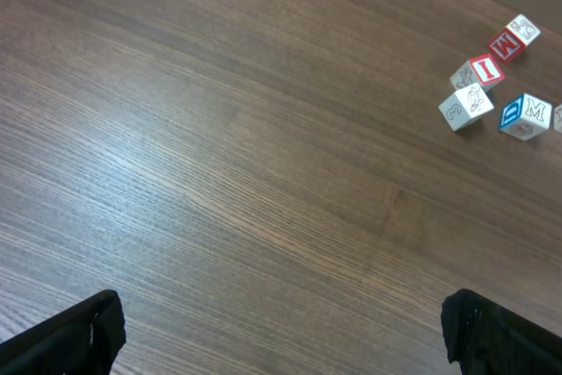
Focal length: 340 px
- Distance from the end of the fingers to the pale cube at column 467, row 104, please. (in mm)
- 300 mm in a straight line.
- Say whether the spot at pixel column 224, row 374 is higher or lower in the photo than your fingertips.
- The spot at pixel column 224, row 374 is lower in the photo.
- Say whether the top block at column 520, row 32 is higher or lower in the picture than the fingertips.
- The top block at column 520, row 32 is higher in the picture.
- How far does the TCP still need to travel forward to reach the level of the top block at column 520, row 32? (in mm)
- 320 mm in the pointing direction.
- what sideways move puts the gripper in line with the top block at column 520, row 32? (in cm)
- Just about 24.6 cm to the right.
